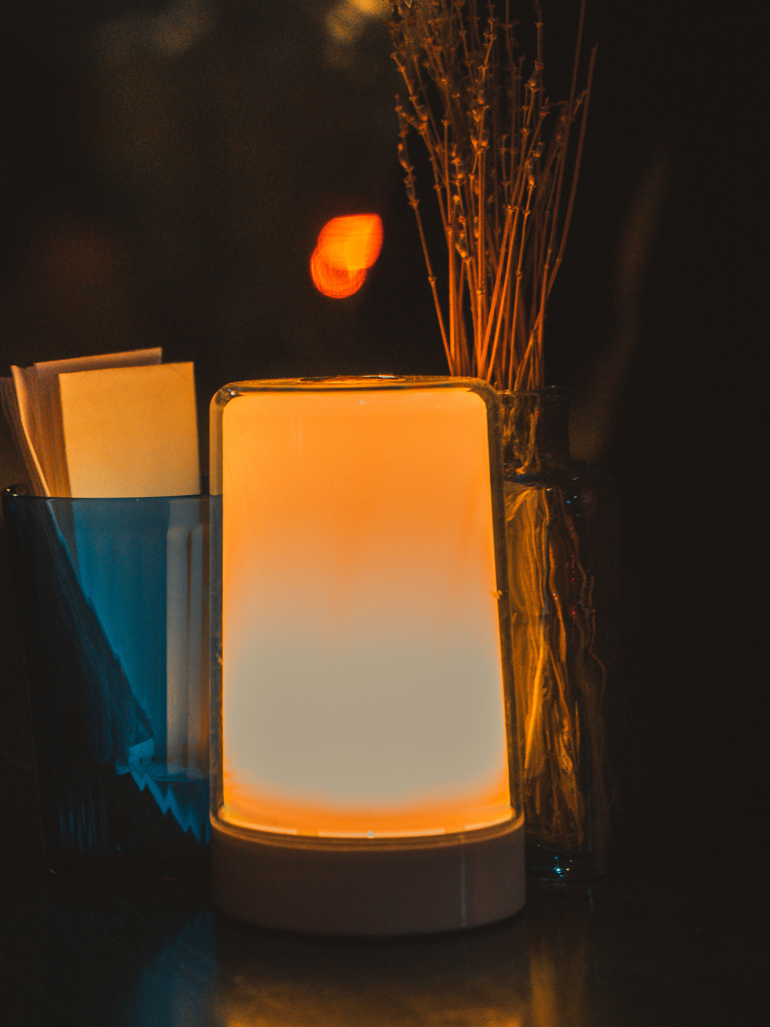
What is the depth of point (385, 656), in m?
0.98
